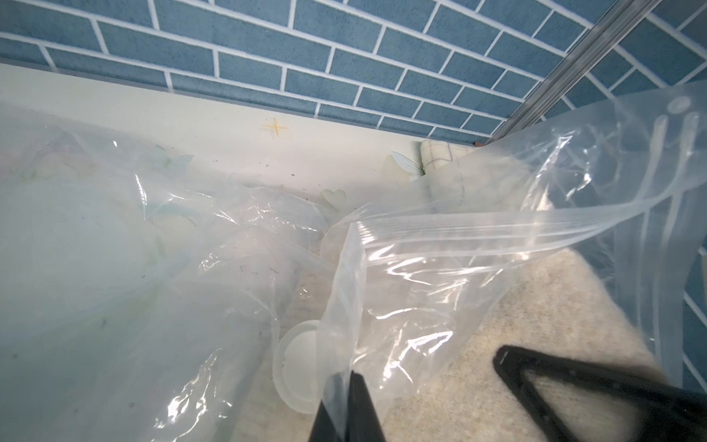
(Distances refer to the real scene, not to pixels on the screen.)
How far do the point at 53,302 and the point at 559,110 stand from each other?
2.340 feet

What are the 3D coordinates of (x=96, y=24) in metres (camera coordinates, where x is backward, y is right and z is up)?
(-0.278, -0.284, 0.204)

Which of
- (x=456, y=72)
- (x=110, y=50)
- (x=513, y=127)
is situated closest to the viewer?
(x=110, y=50)

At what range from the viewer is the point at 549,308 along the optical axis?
15.0cm

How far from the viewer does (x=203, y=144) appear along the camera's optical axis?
299 mm

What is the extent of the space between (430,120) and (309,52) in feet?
0.849

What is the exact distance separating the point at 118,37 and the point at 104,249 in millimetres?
243

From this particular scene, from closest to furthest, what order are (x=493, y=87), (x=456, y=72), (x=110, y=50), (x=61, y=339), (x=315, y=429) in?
(x=315, y=429)
(x=61, y=339)
(x=110, y=50)
(x=456, y=72)
(x=493, y=87)

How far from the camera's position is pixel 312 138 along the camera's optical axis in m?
0.374

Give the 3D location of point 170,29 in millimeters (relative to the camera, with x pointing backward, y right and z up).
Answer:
(-296, -214, 209)

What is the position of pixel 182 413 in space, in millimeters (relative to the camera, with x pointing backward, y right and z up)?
(-168, -124, -130)

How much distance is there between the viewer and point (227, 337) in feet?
0.663

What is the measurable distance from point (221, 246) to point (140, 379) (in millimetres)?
114

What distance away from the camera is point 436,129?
20.63 inches

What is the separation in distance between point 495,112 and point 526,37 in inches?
5.03

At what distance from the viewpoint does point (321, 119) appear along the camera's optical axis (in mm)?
441

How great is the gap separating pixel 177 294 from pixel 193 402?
8.1cm

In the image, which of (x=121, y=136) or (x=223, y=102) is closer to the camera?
(x=121, y=136)

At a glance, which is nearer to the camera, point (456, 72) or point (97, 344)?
point (97, 344)

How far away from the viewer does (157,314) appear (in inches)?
7.61

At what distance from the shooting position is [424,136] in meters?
0.531

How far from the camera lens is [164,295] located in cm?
20.2

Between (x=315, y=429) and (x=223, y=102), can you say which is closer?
(x=315, y=429)
